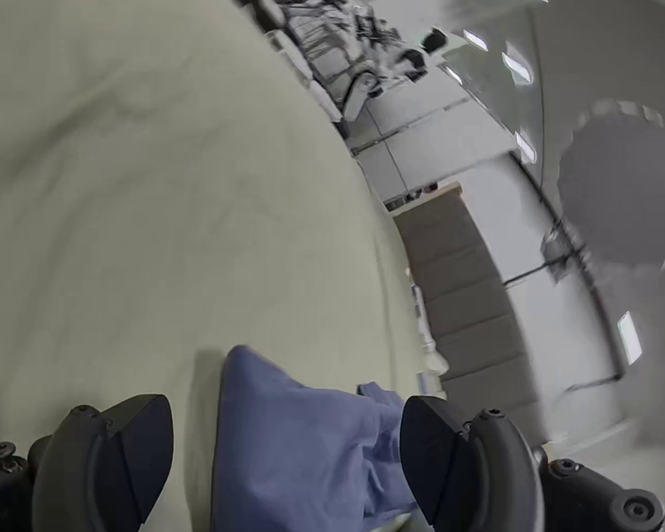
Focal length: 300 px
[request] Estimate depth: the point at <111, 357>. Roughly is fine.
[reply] 99 mm
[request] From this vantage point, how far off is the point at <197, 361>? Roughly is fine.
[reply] 143 mm
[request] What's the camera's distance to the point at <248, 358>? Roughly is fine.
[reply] 158 mm
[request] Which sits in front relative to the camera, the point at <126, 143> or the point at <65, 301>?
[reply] the point at <65, 301>
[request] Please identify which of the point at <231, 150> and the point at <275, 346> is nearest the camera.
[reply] the point at <275, 346>
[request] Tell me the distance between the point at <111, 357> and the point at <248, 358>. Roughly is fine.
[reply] 75 mm
